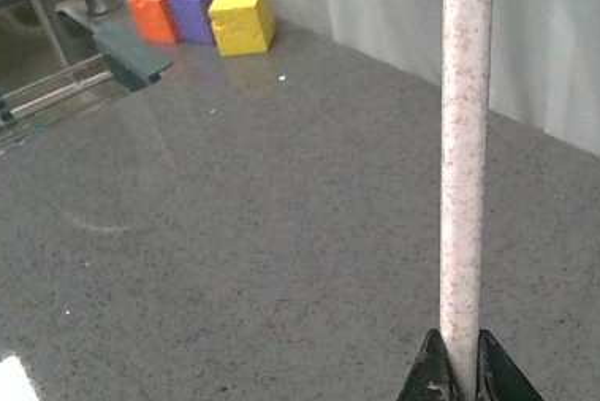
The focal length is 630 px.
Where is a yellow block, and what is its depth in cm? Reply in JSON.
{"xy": [243, 24], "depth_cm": 74.8}
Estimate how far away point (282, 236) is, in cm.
50.9
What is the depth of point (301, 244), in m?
0.499
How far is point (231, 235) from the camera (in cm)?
51.9
